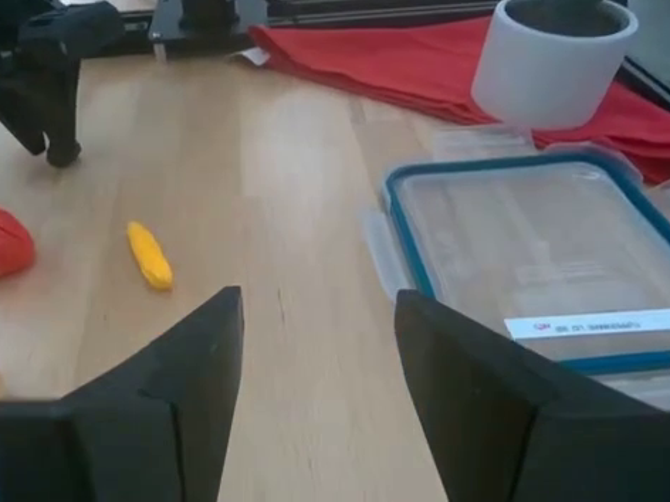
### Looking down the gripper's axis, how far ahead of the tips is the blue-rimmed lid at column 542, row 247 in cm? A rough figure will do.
17 cm

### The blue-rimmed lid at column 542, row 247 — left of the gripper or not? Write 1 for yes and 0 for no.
0

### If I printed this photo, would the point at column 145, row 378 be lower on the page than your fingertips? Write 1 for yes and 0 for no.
1

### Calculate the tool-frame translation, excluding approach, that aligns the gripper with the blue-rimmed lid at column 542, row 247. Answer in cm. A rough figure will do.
15 cm right; 5 cm down

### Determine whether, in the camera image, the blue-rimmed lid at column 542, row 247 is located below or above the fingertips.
above

